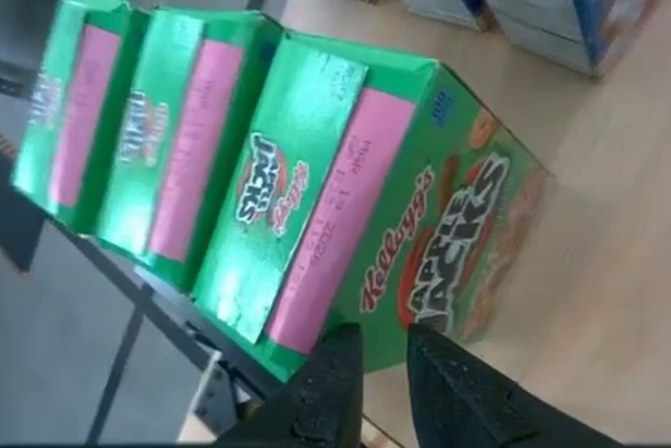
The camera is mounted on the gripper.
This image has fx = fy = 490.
The green cereal box at (x=382, y=203) has a depth from the camera of 0.10 m.
Edge to edge, the green cereal box at (x=382, y=203) spans 0.06 m.
